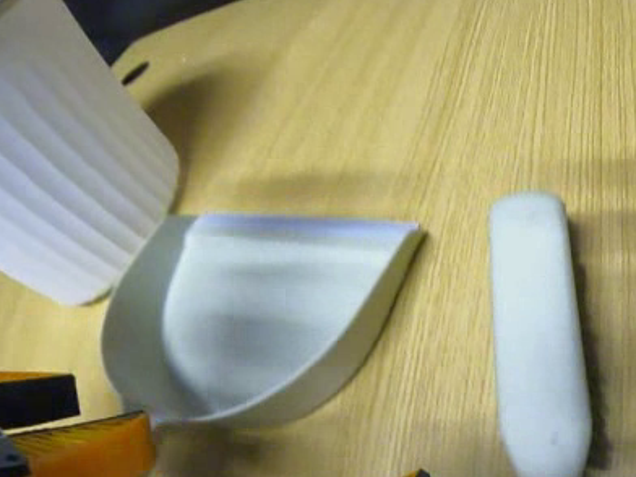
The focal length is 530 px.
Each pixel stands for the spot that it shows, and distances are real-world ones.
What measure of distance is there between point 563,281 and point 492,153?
0.12 m

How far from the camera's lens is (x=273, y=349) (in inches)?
10.80

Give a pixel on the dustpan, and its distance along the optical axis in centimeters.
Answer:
(245,317), 29.6 centimeters

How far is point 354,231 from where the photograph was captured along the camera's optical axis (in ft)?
0.93

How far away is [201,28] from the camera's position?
61.9cm

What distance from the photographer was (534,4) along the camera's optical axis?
34.5 centimetres

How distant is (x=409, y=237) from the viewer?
25.9 cm

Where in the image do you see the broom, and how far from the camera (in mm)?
(542, 346), 165 mm

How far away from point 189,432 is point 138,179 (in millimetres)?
203

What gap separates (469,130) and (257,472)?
243mm

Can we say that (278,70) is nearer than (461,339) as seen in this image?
No

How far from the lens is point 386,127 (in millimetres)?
326

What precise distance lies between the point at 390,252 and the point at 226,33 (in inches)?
16.95

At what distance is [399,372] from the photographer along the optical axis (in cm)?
22.9

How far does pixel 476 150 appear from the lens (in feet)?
0.92

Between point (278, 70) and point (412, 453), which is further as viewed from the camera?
point (278, 70)

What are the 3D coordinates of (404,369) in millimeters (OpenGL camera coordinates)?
(37, -67, -229)

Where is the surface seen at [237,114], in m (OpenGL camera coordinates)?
(-0.073, 0.113, -0.422)

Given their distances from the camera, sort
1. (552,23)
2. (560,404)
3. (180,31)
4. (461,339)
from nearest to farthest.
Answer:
(560,404), (461,339), (552,23), (180,31)
